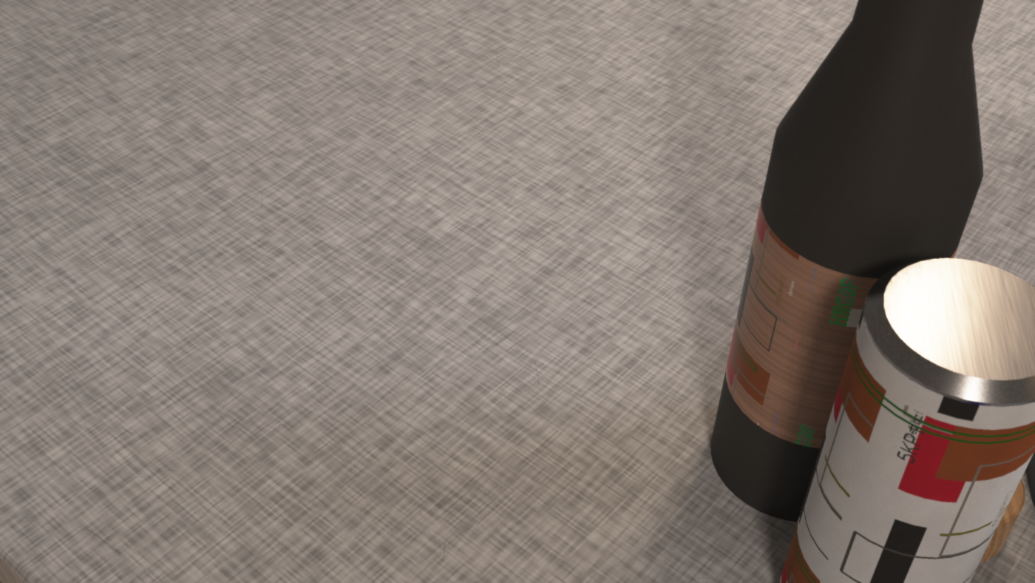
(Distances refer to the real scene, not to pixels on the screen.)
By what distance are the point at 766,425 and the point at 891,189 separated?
0.104 m

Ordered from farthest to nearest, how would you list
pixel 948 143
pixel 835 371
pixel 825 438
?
pixel 835 371 → pixel 825 438 → pixel 948 143

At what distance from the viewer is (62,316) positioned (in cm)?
48.4

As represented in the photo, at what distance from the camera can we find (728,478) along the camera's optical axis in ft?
1.395

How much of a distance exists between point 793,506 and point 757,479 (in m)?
0.016

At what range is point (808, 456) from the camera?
0.394 metres

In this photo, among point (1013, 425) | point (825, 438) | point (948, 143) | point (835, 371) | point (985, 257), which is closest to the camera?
point (1013, 425)

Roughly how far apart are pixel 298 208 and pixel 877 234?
29.2 centimetres

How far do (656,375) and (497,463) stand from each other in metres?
0.077

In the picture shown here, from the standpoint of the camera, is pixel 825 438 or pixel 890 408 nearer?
pixel 890 408

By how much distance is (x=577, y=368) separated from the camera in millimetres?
471

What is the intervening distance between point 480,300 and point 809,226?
189 mm

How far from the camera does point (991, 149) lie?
1.935ft

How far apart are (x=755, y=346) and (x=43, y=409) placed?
0.870ft

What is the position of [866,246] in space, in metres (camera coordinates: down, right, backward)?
(-0.013, 0.098, -0.333)

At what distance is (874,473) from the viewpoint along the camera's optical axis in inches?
12.45

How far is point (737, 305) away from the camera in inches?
19.69

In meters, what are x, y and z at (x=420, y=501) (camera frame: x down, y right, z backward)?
(0.074, -0.034, -0.420)

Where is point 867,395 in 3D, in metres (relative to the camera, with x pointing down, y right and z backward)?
(0.027, 0.091, -0.308)

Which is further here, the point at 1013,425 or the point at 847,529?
the point at 847,529

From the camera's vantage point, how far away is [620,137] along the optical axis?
0.589 metres

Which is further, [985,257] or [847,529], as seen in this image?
[985,257]

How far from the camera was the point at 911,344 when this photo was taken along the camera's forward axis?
293mm
